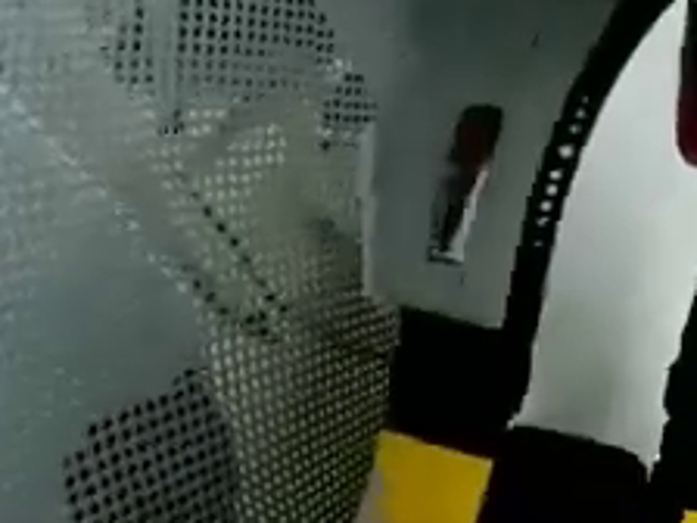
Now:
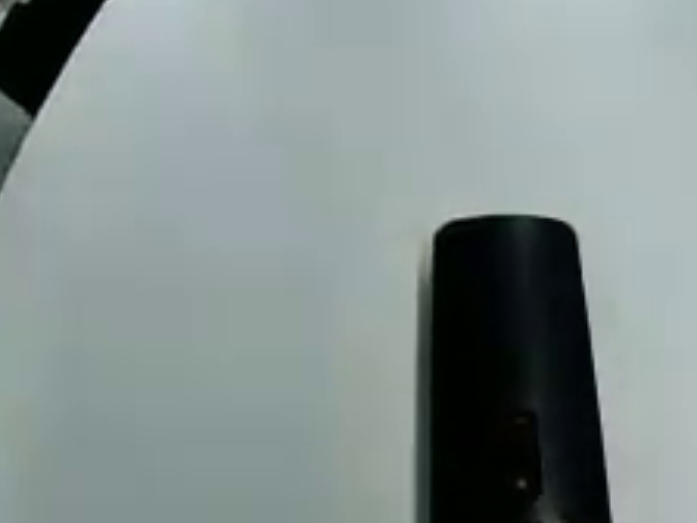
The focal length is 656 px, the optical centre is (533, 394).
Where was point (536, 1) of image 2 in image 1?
out of view
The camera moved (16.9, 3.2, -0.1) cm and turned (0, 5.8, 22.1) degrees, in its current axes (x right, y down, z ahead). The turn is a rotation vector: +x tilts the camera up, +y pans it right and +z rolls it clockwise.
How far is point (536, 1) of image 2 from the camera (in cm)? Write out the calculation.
In image 1: out of view, so can't triangulate
Estimated depth ≈ 24.2 cm
